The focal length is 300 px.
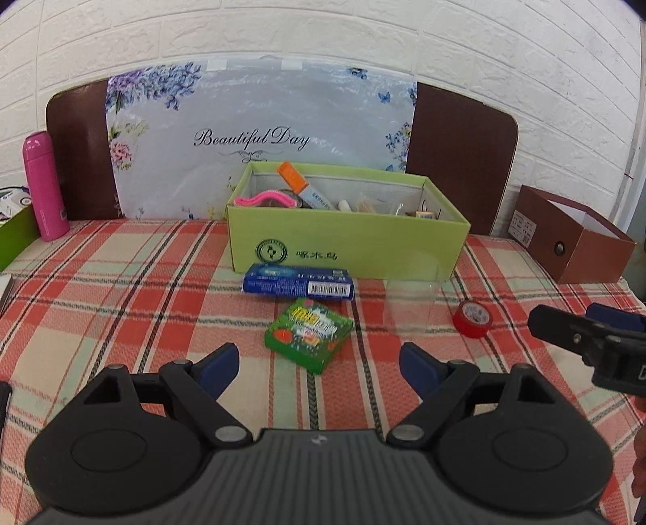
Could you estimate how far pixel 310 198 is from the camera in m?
0.35

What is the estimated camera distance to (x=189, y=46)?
0.32 m

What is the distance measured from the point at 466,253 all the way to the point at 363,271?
0.20 m

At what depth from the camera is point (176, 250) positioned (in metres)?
0.37

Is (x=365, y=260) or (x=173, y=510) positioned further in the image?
(x=365, y=260)

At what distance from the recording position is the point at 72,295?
0.900 feet

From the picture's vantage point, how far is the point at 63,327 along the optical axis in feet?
0.77

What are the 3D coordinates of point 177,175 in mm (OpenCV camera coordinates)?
(-221, -153, 416)

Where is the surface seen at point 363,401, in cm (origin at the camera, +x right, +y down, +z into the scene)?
(3.7, 10.5, 22.7)

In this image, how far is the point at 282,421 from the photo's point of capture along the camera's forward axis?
20.6 centimetres

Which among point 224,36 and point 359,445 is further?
point 224,36

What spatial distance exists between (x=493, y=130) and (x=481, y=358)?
37.4cm

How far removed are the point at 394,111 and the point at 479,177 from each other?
0.19m

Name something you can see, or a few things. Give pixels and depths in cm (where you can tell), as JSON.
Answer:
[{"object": "red tape roll", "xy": [472, 318], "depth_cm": 29.8}, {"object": "small green packet", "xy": [309, 333], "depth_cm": 25.6}, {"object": "green open box", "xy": [343, 246], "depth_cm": 32.7}, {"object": "clear plastic cup", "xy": [412, 299]}, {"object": "blue carton", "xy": [298, 282], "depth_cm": 28.8}, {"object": "brown open box", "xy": [573, 234], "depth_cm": 34.6}]

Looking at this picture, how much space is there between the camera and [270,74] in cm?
34.4

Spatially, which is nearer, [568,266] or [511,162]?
[568,266]

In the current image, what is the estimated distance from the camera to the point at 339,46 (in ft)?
1.13

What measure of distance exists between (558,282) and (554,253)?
50 mm
